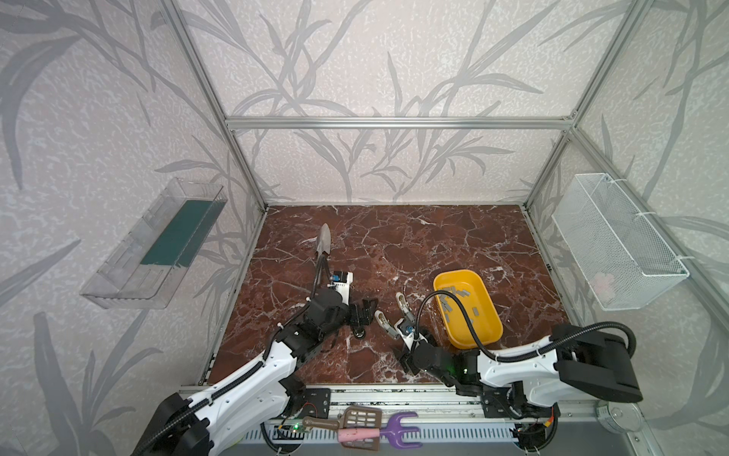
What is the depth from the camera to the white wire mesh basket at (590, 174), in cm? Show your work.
True span ~ 10.0 cm
Edges: (573, 175), (606, 173)
Span in pixels = sqrt((606 - 573)**2 + (175 - 173)**2) = 33 px
Focal length ~ 280 px
Depth = focal length * true span / span in pixels = 280 * 10.0 / 33 = 84.8 cm
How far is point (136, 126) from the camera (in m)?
0.645
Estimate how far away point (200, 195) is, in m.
0.884
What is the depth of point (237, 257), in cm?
109.2
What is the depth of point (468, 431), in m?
0.719
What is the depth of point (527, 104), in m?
0.944
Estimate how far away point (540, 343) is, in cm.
49.8
